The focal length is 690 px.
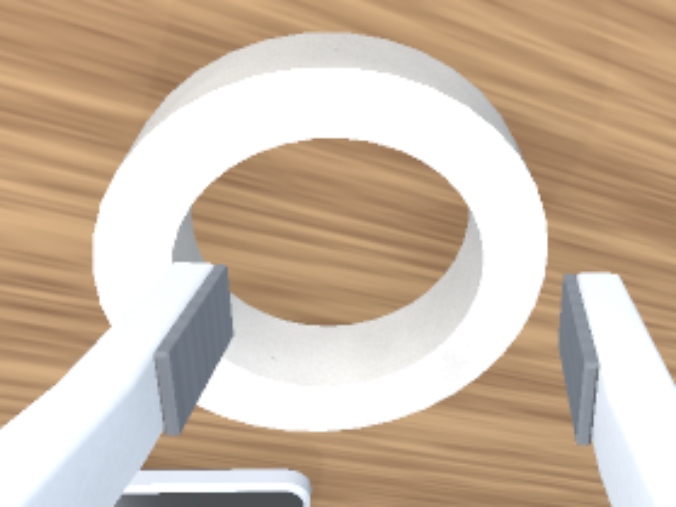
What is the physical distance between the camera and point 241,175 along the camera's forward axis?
0.19m

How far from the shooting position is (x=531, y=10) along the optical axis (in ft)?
0.53

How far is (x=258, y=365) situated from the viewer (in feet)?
0.66

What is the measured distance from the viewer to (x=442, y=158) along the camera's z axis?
0.524 ft
